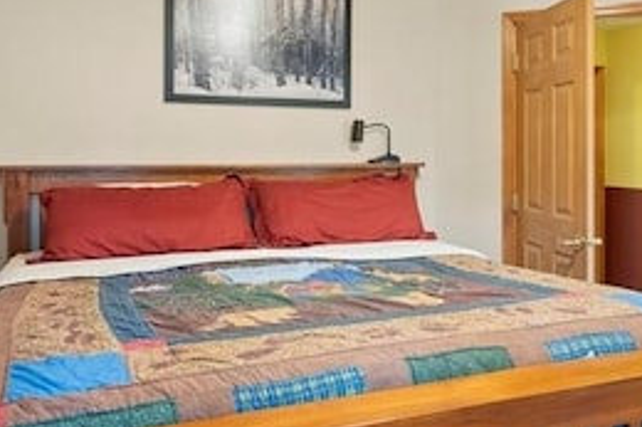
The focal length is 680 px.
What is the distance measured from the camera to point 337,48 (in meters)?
3.63

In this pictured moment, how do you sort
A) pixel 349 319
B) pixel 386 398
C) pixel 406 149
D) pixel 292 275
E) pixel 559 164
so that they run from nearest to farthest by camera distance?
pixel 386 398
pixel 349 319
pixel 292 275
pixel 559 164
pixel 406 149

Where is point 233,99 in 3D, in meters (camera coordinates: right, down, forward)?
(-0.44, -0.59, 3.45)

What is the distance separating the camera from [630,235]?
181 inches

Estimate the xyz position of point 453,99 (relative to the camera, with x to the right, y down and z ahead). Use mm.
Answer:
(771, -665, 3851)

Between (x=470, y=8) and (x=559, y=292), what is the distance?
91.0 inches

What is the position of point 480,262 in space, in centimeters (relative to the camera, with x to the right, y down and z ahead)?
(61, 18, 256)

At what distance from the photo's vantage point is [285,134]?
3.56 meters

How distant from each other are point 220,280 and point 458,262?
2.96 feet

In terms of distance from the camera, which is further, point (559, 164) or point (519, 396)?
point (559, 164)

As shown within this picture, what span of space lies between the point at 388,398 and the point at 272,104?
250cm

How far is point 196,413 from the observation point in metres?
1.20

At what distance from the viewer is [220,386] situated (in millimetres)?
1246

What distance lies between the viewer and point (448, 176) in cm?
389

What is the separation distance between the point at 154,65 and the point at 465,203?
1.84 m

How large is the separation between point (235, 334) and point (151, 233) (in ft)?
4.26

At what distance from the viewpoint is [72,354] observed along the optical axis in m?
1.42

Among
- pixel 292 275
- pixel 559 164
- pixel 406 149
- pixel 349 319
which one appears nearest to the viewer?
pixel 349 319

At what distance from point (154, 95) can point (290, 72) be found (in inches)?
27.7

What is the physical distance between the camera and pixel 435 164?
3911 millimetres

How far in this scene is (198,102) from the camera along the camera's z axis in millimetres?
3390

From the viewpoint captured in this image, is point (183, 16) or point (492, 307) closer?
point (492, 307)

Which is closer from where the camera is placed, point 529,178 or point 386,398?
point 386,398
